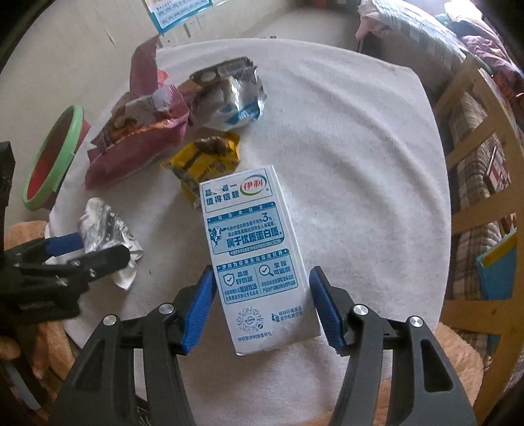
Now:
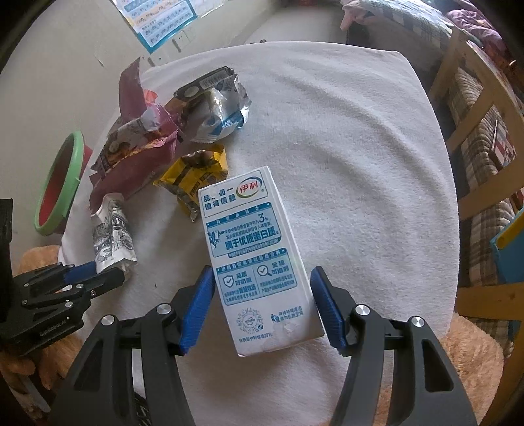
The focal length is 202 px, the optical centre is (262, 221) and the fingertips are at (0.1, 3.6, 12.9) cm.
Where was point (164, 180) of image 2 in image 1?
[174, 162]
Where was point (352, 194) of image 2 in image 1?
[357, 199]
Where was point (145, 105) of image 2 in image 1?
[157, 84]
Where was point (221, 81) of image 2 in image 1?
[240, 70]
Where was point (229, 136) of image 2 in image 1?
[243, 127]
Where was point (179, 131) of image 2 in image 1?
[191, 114]
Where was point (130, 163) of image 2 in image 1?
[135, 141]
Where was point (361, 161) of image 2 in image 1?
[368, 169]
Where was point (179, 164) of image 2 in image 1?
[191, 148]
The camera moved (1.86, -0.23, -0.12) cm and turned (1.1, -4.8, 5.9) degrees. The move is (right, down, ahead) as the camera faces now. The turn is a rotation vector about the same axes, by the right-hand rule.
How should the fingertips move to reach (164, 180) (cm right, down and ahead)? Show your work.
Same point in image 1: (174, 162)
Lens distortion: large, but it mostly cancels out here
With the camera's turn undone = (174, 162) rotated by (-1.1, 4.8, -5.9) degrees = (189, 176)
Shift in x = 189 - 164 = 25 px
Pixels from centre = 189 - 262 = -73 px
Depth = (focal length · move right - pixels from centre · move ahead) / shift = (202 · 1.86 - (-73) · (-0.12)) / 25 = (375.72 - 8.76) / 25 = 366.96 / 25 = 14.7 cm
Right of the camera ≈ -7.8 cm
Down from the camera ≈ -3.3 cm
From the fingertips = (right, down, depth) - fingertips = (-7.8, -3.3, 14.7) - (0.1, 3.6, 12.9) = (-7.9, -6.9, 1.8) cm
Is that point where the fingertips would close? no
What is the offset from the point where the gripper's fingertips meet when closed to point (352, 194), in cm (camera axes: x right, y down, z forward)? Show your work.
Same point in image 1: (357, 199)
Lens distortion: too large to triangulate
Depth by eye ≈ 15.0 cm
Right of the camera ≈ 7.3 cm
Down from the camera ≈ -2.1 cm
From the fingertips = (right, down, depth) - fingertips = (7.3, -2.1, 15.0) - (0.1, 3.6, 12.9) = (7.2, -5.7, 2.1) cm
Is that point where the fingertips would close? no
